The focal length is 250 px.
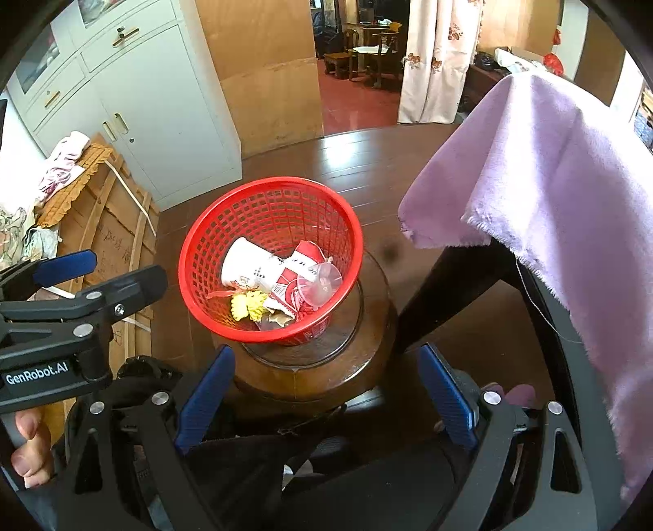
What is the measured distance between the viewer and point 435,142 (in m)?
1.27

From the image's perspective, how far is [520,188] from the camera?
0.344 feet

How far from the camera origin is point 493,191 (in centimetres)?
11.3

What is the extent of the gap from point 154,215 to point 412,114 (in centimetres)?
176.7

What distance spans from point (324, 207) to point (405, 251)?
666 millimetres

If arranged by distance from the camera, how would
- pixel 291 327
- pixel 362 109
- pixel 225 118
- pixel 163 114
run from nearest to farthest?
pixel 291 327 → pixel 163 114 → pixel 225 118 → pixel 362 109

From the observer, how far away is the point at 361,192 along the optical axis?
107.4 centimetres

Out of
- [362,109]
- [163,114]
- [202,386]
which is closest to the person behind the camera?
[202,386]

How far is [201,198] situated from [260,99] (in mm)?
640

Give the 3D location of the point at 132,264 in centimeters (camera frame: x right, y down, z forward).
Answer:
(-75.0, -5.2, 75.5)

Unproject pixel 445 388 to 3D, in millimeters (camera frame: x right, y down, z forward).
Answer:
(45, 42, 81)

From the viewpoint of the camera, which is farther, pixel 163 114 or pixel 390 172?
pixel 390 172

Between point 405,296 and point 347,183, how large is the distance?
60.5 cm

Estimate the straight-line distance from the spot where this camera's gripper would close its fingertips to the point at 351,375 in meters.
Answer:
0.27

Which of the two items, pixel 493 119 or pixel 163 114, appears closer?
pixel 493 119

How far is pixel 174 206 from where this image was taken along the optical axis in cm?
109.3

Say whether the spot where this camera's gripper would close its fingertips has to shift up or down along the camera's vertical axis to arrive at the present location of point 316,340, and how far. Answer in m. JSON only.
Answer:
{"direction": "down", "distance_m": 0.062}

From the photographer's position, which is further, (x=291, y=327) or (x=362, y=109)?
(x=362, y=109)

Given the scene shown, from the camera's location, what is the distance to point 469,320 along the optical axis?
0.76m

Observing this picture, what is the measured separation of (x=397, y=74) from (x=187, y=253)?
312.6 cm

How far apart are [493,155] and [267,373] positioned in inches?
15.76

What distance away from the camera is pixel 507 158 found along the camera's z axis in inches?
4.19

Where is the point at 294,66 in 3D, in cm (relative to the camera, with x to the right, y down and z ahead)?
(-17.1, -111.4, 96.5)

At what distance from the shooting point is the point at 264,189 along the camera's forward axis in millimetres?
308

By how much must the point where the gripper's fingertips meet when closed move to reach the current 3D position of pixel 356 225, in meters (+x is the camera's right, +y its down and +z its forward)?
(0.030, -0.092, 0.131)

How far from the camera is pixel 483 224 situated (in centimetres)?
11.8

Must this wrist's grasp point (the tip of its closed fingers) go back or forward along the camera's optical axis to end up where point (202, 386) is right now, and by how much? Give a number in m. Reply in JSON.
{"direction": "back", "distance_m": 0.049}
